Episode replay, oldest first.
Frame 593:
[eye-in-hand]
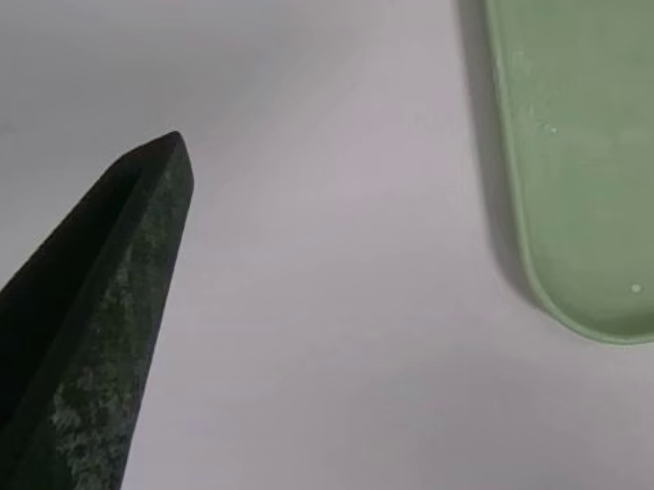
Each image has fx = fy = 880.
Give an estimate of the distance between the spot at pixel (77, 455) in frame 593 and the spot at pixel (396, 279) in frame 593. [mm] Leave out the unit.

195

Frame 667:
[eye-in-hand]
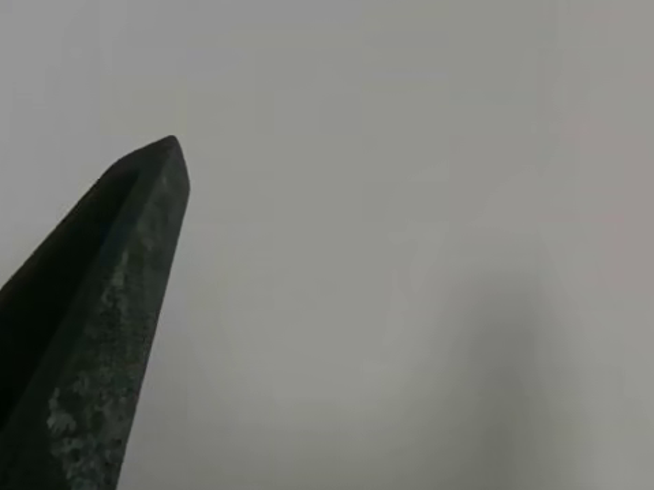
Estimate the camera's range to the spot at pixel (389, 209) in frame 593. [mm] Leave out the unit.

275

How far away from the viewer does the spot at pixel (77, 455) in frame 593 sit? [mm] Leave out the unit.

88

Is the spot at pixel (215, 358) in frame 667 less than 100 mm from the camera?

nope

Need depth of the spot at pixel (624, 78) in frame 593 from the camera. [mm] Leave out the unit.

266

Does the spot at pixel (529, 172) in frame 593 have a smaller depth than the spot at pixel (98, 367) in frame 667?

nope

